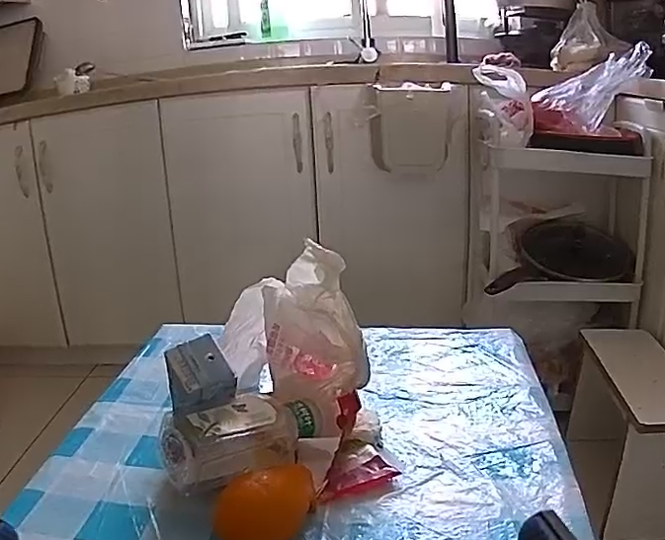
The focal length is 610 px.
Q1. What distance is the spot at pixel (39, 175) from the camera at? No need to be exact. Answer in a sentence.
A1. In this image, the depth of the spot at pixel (39, 175) is roughly 1.5 m.

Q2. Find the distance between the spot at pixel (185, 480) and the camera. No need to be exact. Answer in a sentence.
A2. The scene depth at the spot at pixel (185, 480) is 0.5 m.

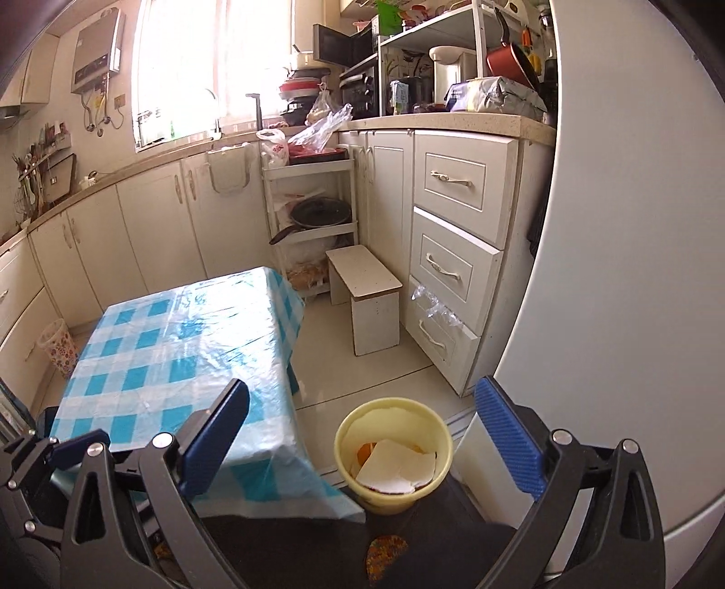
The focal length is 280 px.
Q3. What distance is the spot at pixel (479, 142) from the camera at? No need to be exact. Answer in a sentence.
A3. In this image, the depth of the spot at pixel (479, 142) is roughly 0.4 m.

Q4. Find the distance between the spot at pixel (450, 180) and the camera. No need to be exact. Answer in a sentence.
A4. The scene depth at the spot at pixel (450, 180) is 0.5 m.

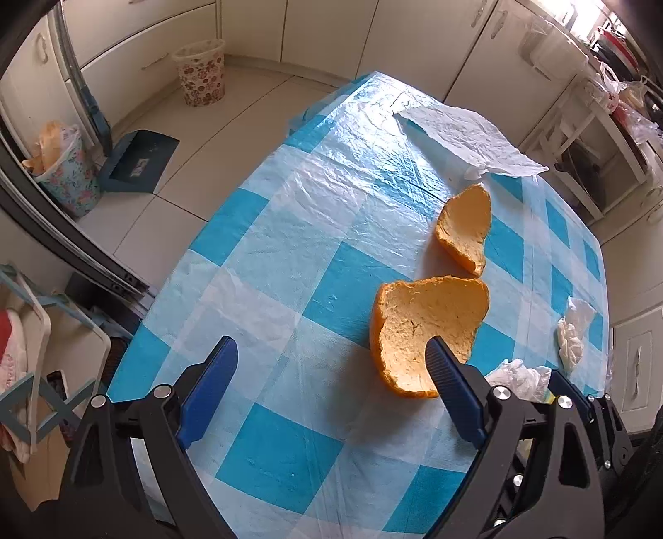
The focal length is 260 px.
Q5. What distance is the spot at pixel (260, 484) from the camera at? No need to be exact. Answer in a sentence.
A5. In this image, the depth of the spot at pixel (260, 484) is roughly 0.1 m.

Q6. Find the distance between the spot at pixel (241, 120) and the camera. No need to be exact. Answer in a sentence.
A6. The scene depth at the spot at pixel (241, 120) is 0.8 m.

